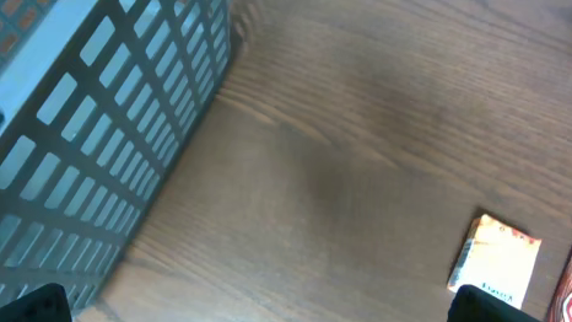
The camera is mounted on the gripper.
- How far does the camera sit from the surface at x=75, y=69?
- Approx. 184 millimeters
- Please tell me the depth of the surface at x=565, y=299 as seen from the camera.
- Approx. 358 millimeters
- Straight-line distance, the surface at x=114, y=68 to the surface at x=212, y=246?
- Approx. 224 millimeters
- Between the surface at x=228, y=243 and the surface at x=114, y=68, which is further from where the shot was taken?
- The surface at x=228, y=243
- depth of the surface at x=193, y=178
- Approx. 414 millimeters
- What's the depth to the surface at x=212, y=246?
- Approx. 390 millimeters
- Please report the distance between the lens and the surface at x=404, y=219.
- Approx. 398 millimeters
